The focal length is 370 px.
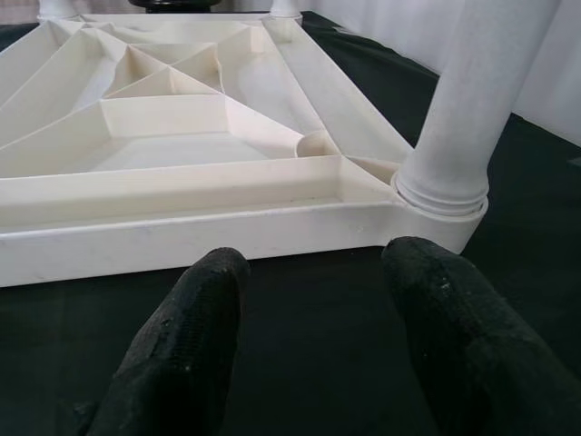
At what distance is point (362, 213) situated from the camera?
0.21 m

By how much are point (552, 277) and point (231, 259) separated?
0.21m

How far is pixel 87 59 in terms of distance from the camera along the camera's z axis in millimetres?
421

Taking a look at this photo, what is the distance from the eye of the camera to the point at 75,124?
26.8 cm

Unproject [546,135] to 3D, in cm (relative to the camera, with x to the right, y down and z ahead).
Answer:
(24.9, -7.9, 35.6)

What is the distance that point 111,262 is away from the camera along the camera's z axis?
7.59 inches

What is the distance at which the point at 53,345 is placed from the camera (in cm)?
16.6

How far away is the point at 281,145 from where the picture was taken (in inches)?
11.22

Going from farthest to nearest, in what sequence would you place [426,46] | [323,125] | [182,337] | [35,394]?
[426,46], [323,125], [35,394], [182,337]

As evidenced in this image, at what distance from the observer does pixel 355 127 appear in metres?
0.30

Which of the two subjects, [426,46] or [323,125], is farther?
[426,46]

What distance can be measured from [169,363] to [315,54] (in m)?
0.44

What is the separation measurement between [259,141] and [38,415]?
0.22 m

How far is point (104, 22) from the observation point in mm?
474

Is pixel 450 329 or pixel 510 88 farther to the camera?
pixel 510 88

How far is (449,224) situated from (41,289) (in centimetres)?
22.0

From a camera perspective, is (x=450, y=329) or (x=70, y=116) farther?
(x=70, y=116)

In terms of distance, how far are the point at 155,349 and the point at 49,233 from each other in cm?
15.0

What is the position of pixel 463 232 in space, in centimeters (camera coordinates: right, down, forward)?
(9.8, 0.9, 20.8)

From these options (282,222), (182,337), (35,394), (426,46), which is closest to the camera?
(182,337)

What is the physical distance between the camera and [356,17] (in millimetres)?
684

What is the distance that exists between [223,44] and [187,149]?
18.8 cm

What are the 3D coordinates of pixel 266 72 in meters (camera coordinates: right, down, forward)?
(-0.028, -0.166, 0.424)
